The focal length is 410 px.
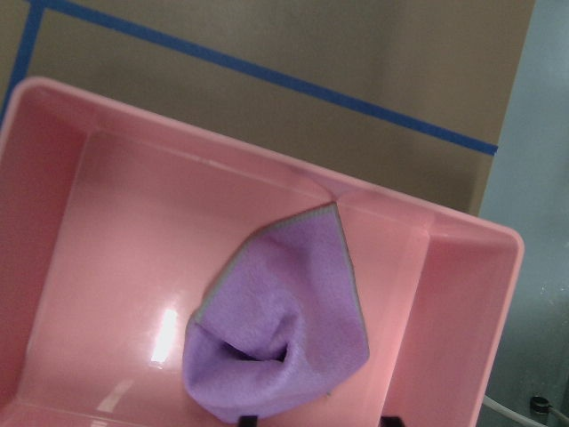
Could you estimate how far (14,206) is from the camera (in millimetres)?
243

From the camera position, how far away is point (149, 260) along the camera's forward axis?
0.328m

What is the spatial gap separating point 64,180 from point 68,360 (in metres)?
0.142

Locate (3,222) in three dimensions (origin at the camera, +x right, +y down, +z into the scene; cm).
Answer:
(-16.2, 0.6, 23.6)

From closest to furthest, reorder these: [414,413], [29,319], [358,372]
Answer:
[29,319]
[414,413]
[358,372]

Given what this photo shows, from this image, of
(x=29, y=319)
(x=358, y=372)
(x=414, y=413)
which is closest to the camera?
(x=29, y=319)

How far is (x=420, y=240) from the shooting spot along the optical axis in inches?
14.35

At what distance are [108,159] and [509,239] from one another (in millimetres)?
298

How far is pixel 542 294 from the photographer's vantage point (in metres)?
1.335

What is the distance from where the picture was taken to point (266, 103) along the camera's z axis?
340 millimetres

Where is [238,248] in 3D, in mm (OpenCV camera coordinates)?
(-39, 30, 339)

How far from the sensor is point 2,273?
0.821 feet

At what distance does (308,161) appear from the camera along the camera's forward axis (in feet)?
1.142

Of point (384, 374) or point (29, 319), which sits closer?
point (29, 319)

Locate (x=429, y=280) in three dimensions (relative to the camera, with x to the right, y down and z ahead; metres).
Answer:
(0.124, 0.059, 0.354)

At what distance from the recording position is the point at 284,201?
343 millimetres

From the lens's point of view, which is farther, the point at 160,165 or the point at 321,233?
the point at 321,233

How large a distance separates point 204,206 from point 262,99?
10.1 cm

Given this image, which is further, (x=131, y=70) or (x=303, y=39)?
(x=303, y=39)

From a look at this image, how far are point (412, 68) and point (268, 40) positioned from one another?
12.8cm

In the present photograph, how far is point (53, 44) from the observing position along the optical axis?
312mm

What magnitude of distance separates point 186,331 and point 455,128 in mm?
291

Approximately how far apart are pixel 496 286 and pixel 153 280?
257 mm
